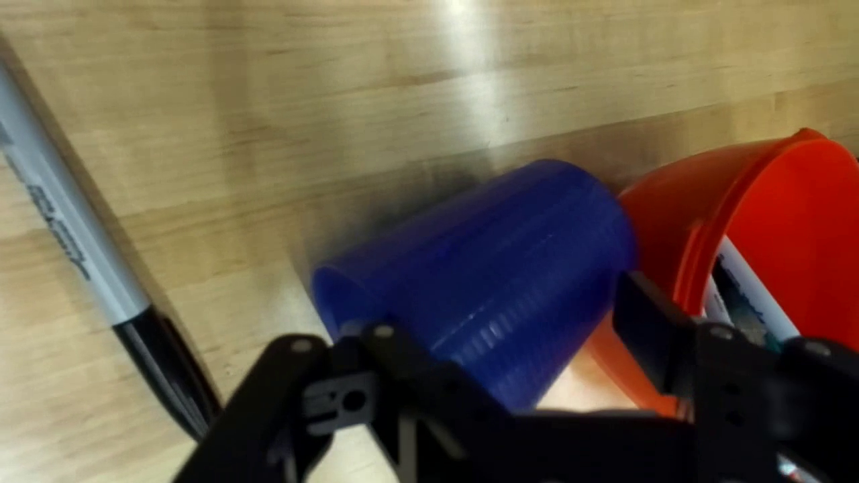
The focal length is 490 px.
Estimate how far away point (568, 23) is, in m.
0.229
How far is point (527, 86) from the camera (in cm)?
22.1
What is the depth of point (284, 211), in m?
0.175
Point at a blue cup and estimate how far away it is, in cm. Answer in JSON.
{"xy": [490, 274], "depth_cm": 14.5}
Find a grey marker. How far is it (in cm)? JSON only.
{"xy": [147, 334], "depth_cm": 14.8}
